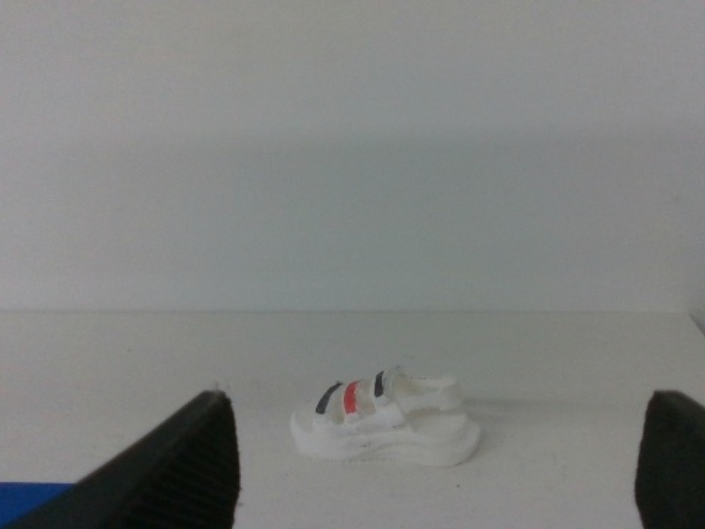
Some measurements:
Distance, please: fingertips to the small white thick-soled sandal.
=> 31.9 cm
